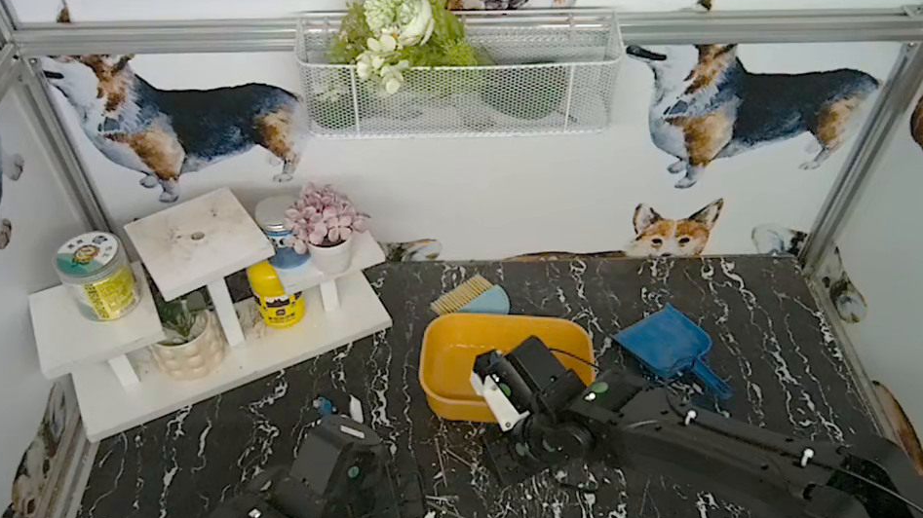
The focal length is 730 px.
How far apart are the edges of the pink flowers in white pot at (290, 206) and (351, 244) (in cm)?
9.5
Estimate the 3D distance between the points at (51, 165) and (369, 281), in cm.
49.9
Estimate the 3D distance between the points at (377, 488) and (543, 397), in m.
0.192
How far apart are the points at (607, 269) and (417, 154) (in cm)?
38.1
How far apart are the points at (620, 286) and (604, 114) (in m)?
0.346
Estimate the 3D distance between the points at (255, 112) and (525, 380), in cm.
61.0
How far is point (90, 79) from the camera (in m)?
1.002
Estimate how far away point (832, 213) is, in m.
1.185
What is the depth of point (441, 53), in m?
0.828
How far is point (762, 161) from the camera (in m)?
1.136
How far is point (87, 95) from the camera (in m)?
1.021
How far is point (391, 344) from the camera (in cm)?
113.8
